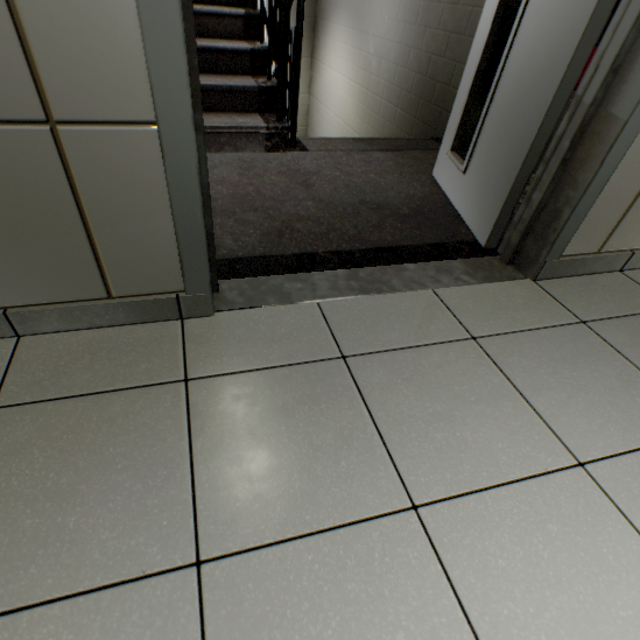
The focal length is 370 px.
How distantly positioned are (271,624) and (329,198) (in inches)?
77.8

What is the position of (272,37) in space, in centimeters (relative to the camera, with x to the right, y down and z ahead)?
(-34, -192, 265)

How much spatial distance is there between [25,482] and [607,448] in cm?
151

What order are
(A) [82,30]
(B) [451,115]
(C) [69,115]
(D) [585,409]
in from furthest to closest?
(B) [451,115], (D) [585,409], (C) [69,115], (A) [82,30]

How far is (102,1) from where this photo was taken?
29.7 inches

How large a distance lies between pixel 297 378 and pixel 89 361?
0.64 metres

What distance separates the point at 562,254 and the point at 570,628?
1.42 meters

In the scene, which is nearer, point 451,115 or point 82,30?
point 82,30

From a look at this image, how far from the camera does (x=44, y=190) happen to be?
0.92 meters

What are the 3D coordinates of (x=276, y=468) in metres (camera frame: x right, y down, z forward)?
(-0.11, 0.37, 0.91)

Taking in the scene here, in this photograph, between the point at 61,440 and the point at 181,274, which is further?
the point at 181,274

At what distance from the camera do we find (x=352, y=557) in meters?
0.78

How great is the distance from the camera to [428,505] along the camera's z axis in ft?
2.91

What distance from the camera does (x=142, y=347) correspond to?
3.80ft

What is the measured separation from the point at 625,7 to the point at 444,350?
1.22 meters

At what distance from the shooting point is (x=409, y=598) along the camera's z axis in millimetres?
734

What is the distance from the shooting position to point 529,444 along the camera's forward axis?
106 cm

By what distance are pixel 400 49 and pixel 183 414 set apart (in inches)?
171

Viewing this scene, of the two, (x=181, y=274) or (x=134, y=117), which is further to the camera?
(x=181, y=274)

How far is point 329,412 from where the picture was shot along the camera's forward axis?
106 cm

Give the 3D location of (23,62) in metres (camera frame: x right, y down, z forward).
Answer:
(-0.62, -0.53, 0.77)

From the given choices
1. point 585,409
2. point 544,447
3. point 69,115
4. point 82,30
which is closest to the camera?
point 82,30

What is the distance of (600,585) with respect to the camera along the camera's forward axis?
802mm
